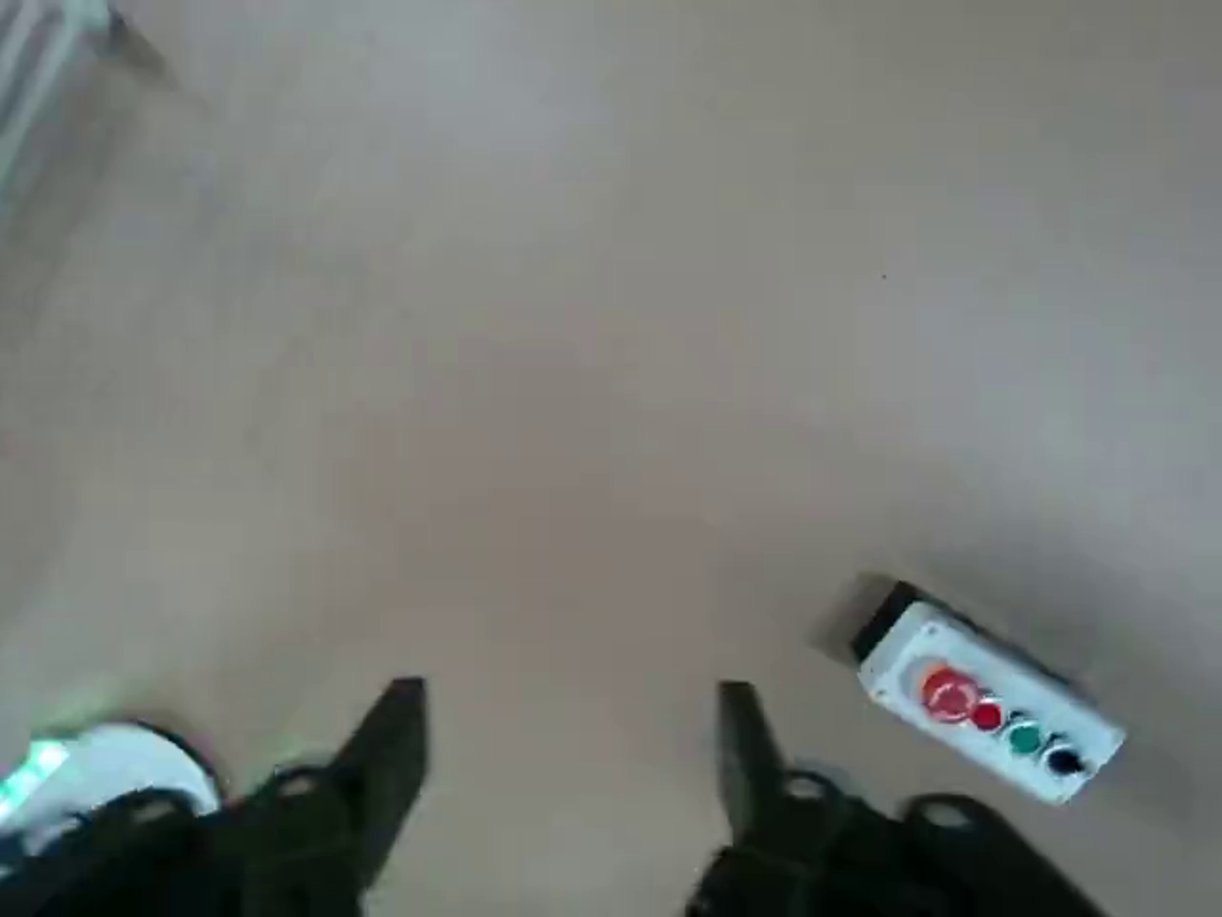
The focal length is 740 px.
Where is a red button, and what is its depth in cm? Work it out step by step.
Position in the image: (948, 692)
Endpoints: (922, 683), (972, 708)
Apparent size = sqrt((972 - 922)**2 + (708 - 683)**2) = 56 px
Real size ~ 3.5 cm
Depth = focal length * real size / apparent size = 740 * 3.5 / 56 = 46.2 cm
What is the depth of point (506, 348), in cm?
53.5
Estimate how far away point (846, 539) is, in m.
0.553
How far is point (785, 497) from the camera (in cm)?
54.8
